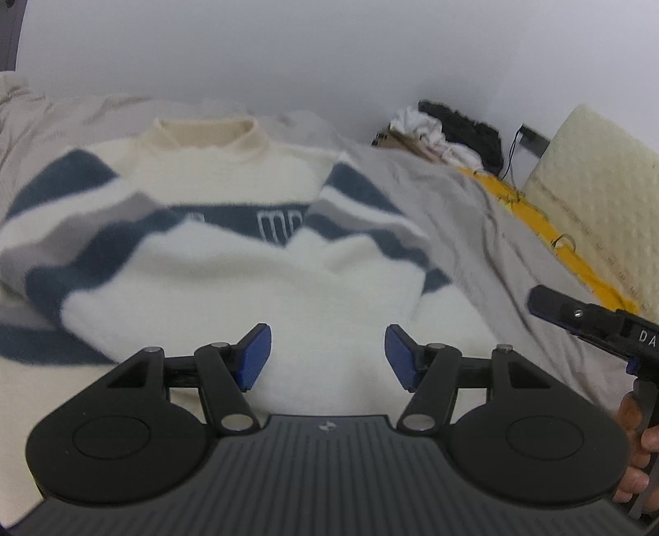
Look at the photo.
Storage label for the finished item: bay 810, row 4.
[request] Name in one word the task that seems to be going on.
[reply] Folding
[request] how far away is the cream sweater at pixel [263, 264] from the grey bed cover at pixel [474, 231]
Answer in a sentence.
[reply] I'd say 488 millimeters.
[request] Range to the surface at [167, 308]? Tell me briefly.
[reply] Estimated at 198 millimeters.
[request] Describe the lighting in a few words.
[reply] Soft, even indoor light
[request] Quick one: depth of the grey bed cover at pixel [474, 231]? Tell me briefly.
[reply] Close to 580 millimeters.
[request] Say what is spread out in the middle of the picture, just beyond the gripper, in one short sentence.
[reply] It is a cream sweater with navy and grey stripes.
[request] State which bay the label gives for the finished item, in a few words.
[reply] Bay 810
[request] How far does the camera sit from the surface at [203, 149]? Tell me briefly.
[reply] Looks like 423 millimeters.
